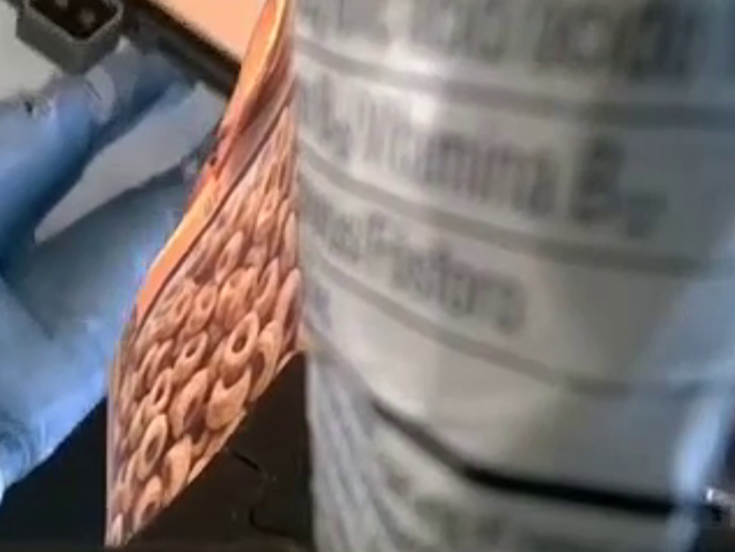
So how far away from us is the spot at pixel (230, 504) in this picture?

Approximately 6.2 cm.

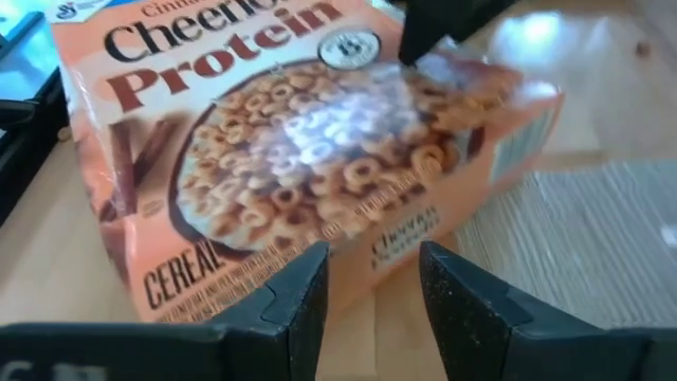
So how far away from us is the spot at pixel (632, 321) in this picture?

Approximately 13.3 cm.

